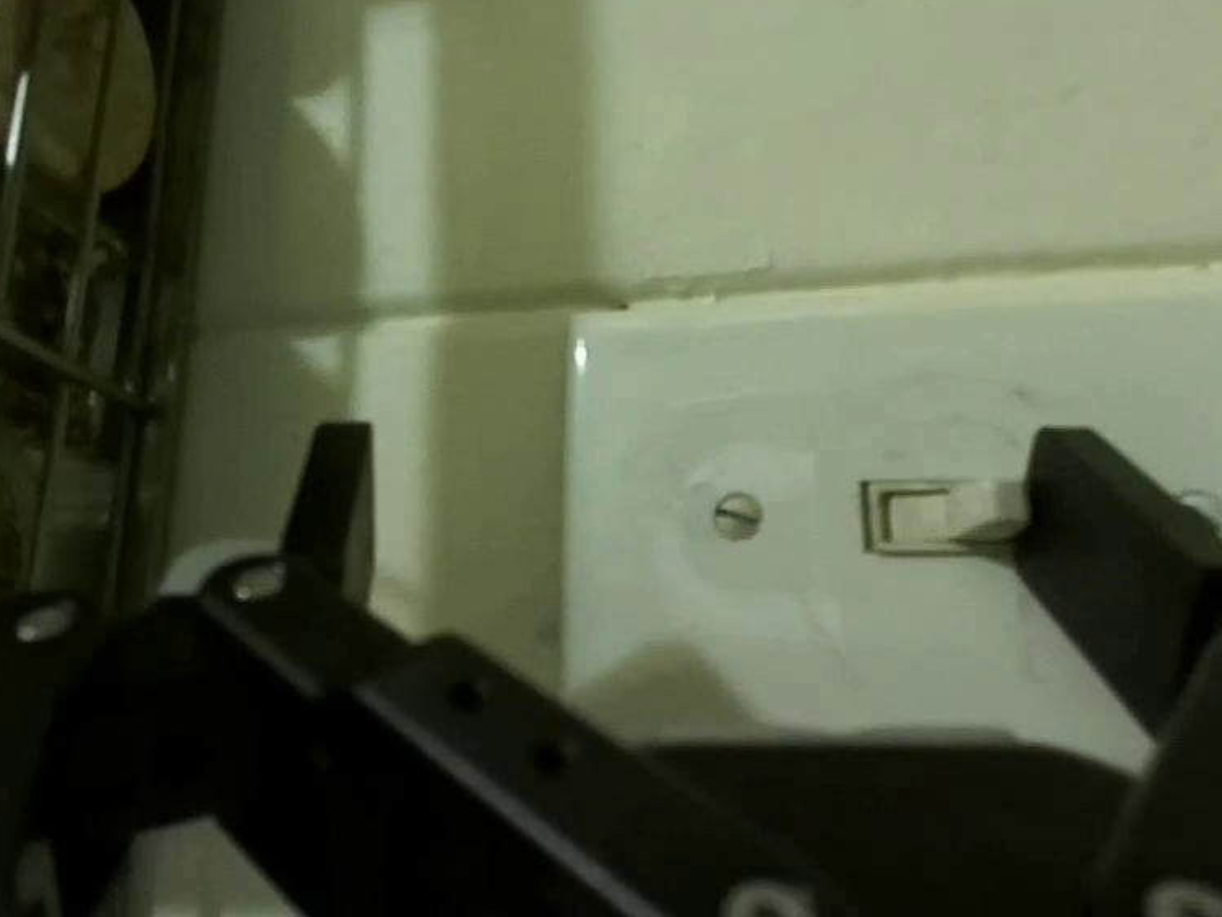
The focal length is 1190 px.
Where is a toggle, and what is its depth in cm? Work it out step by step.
Pixel: (984, 508)
Endpoints: (861, 518), (1031, 516)
Apparent size = sqrt((1031 - 861)^2 + (518 - 516)^2) = 170 px
Physical size ≈ 2.3 cm
Distance from the camera = focal length * physical size / apparent size = 1190 * 2.3 / 170 = 16.1 cm
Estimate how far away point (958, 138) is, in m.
0.193
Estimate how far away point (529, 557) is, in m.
0.189
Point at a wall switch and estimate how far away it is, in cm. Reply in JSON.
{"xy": [943, 439], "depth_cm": 17.4}
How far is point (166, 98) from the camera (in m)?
0.226
